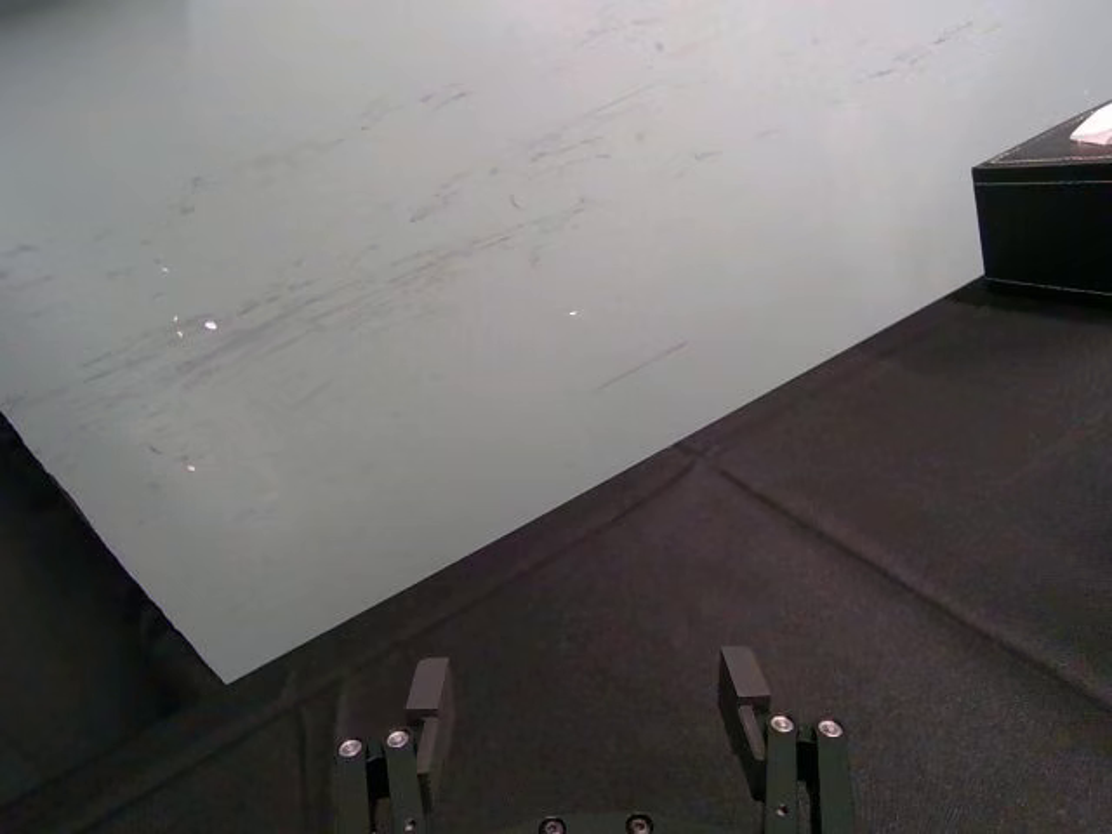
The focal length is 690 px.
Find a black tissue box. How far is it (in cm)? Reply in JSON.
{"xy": [1050, 226], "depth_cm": 46.6}
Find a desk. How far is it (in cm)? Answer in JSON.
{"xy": [904, 435], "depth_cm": 44.9}
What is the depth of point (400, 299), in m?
0.651
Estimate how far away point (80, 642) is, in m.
0.601
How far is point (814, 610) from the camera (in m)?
0.358
